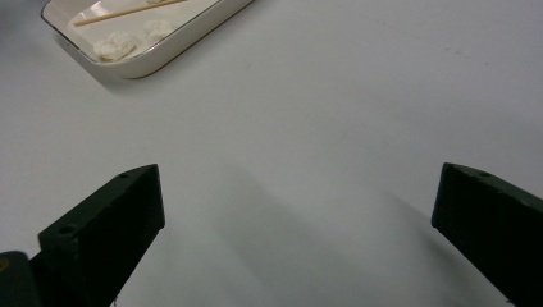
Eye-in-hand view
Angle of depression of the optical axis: 55 degrees
